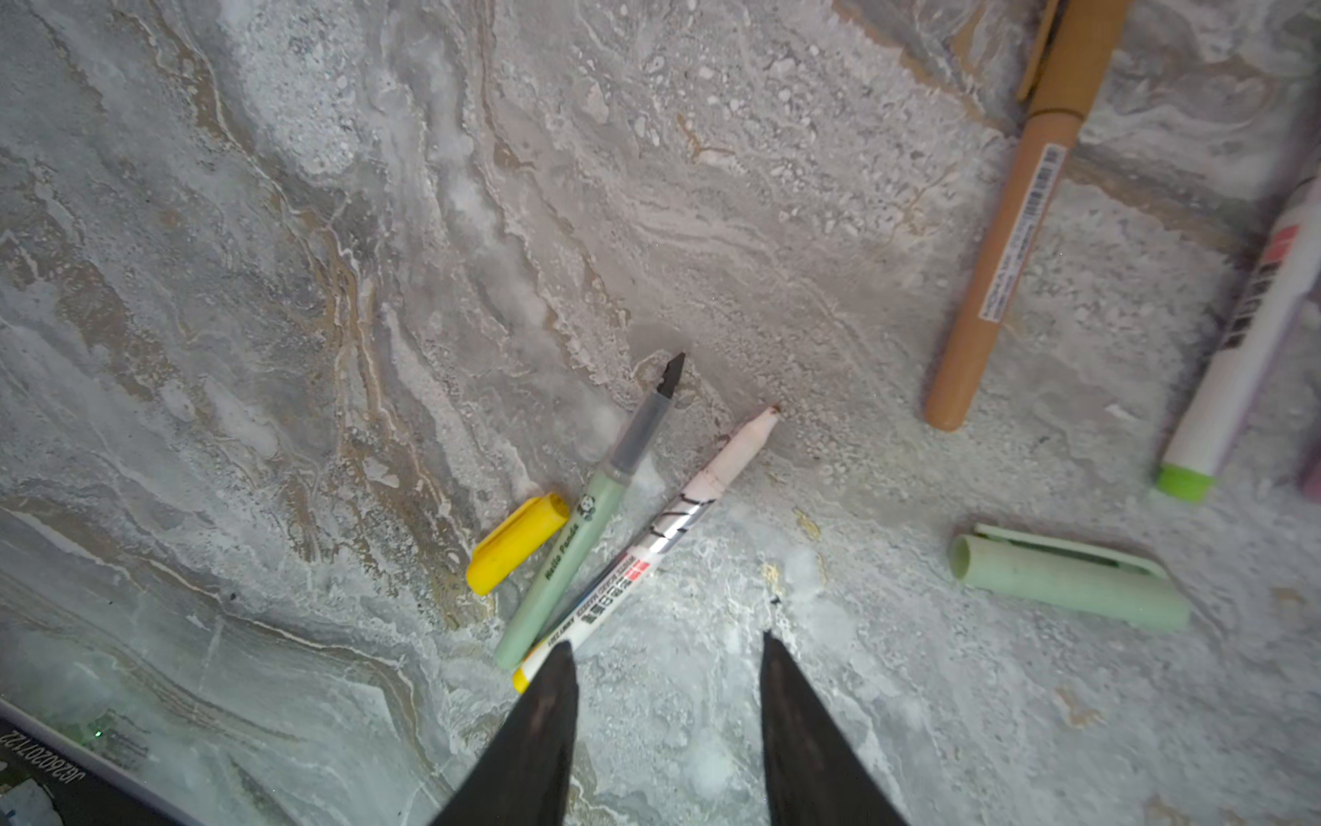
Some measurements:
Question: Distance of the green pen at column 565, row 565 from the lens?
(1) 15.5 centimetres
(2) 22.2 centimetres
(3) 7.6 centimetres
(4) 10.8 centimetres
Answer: 1

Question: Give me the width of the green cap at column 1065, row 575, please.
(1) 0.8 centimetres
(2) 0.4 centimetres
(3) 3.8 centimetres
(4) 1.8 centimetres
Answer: 4

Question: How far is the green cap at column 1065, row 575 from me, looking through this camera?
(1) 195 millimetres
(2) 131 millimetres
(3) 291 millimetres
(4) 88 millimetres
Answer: 2

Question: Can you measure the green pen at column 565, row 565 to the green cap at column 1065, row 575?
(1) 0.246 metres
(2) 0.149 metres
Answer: 2

